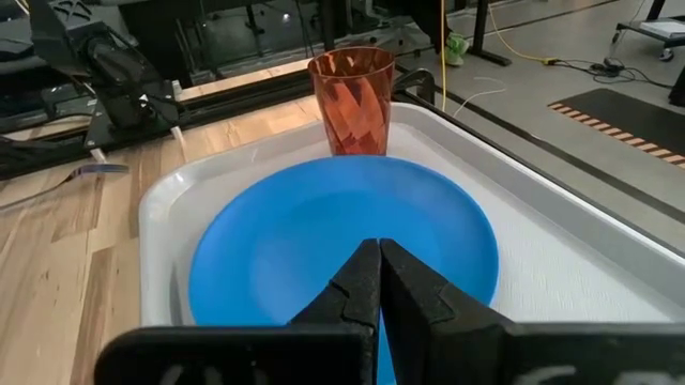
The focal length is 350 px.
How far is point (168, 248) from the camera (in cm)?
32.5
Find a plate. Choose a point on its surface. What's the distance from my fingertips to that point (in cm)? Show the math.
Where the fingertips would meet: at (382, 252), depth ≈ 10.9 cm
Plate: at (286, 233), depth ≈ 31.8 cm
Ahead = object depth - fingertip depth = 31.8 - 10.9 = 20.9 cm
Right of the fingertips ≈ -6.8 cm
Down from the fingertips ≈ 1.8 cm
Distance = √(ahead² + right² + down²) = √(20.9² + (-6.8)² + 1.8²) = 22.1 cm
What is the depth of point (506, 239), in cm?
29.7
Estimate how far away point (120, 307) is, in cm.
28.1
